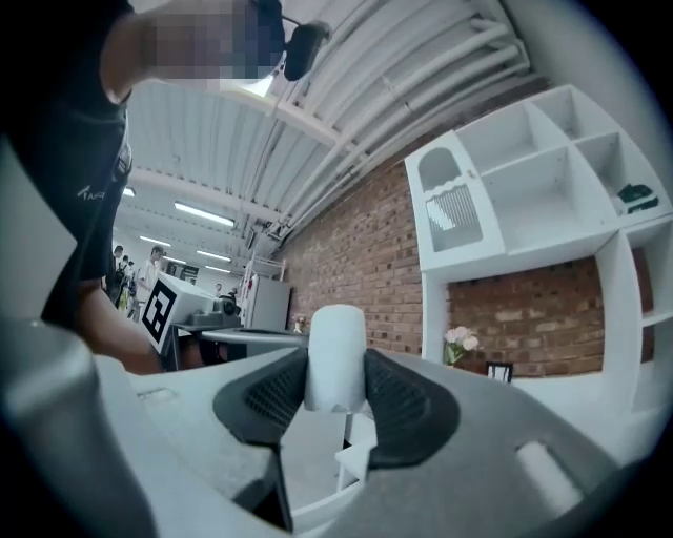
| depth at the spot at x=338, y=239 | 1.8 m |
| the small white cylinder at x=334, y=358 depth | 0.1 m |
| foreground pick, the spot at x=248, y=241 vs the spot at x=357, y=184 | the spot at x=357, y=184 |
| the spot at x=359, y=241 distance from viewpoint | 1.5 m |
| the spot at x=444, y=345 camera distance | 0.6 m |
